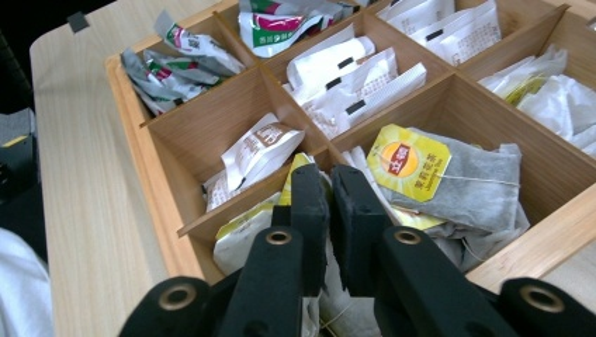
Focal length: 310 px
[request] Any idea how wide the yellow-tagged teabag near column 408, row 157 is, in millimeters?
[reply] About 31 millimeters
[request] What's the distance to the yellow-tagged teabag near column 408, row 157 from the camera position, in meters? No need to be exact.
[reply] About 0.13 meters
